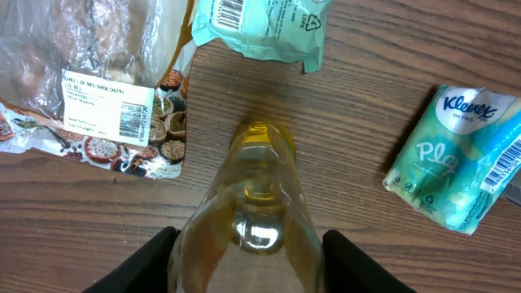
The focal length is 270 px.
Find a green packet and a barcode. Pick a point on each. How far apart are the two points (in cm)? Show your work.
Green packet: pixel (272, 29), depth ~ 14.8 cm
Barcode: pixel (229, 17), depth ~ 14.8 cm
Difference in the image plane ~ 2.5 cm
Depth difference = 14.8 - 14.8 = 0.0 cm
Distance = sqrt(difference in the image plane**2 + depth difference**2) = sqrt(2.5**2 + 0.0**2) = 2.5 cm
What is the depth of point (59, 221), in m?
0.212
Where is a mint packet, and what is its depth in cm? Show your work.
Pixel: (454, 168)
Opposite edges: (426, 214), (500, 94)
Size in the image = sqrt((500 - 426)**2 + (214 - 94)**2) = 141 px
True size ~ 7.4 cm
Distance from the camera = focal length * true size / size in the image = 270 * 7.4 / 141 = 14.2 cm
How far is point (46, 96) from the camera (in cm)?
14.8
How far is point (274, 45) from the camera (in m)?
0.155
